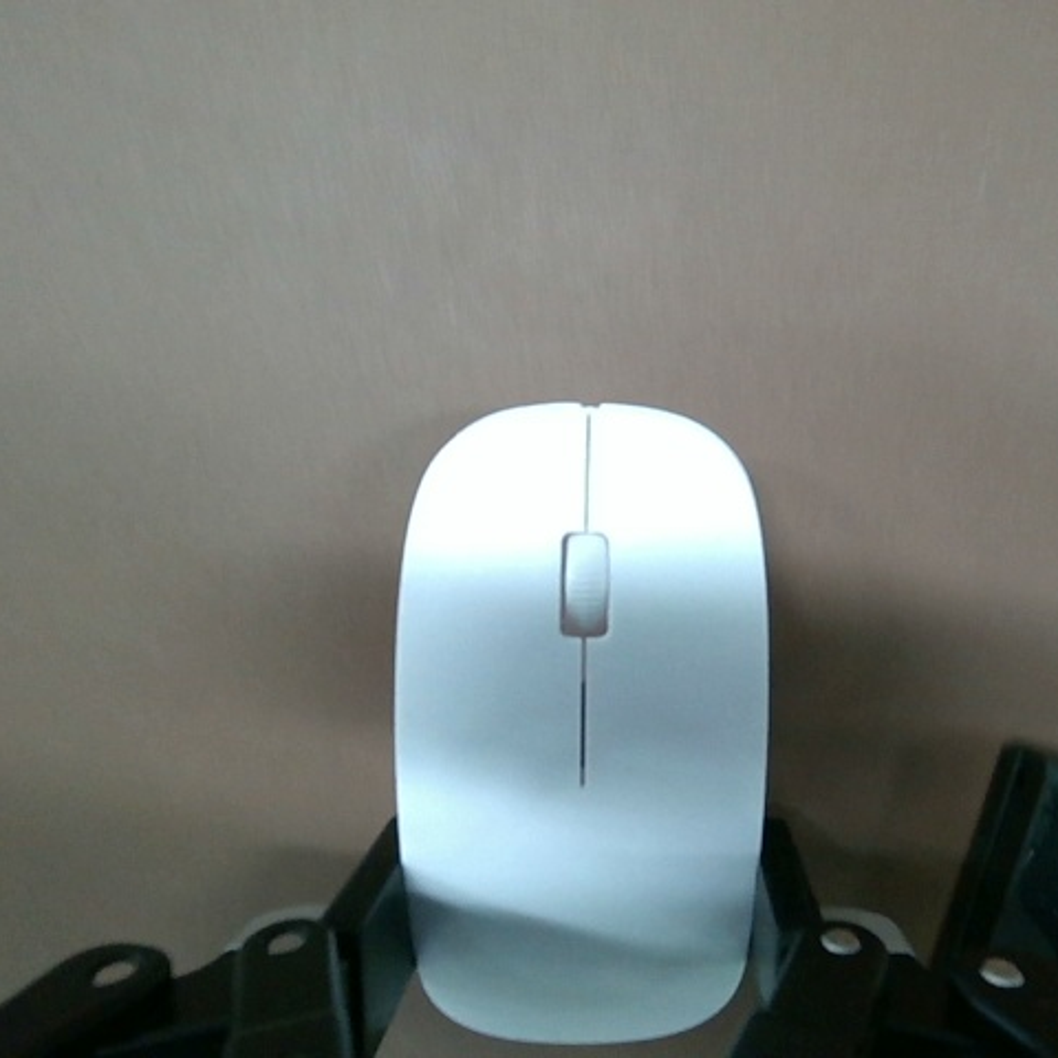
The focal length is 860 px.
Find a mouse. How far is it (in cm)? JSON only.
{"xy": [580, 671], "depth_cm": 13.1}
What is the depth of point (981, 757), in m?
0.167
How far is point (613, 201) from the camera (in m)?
0.151
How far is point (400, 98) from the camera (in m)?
0.147
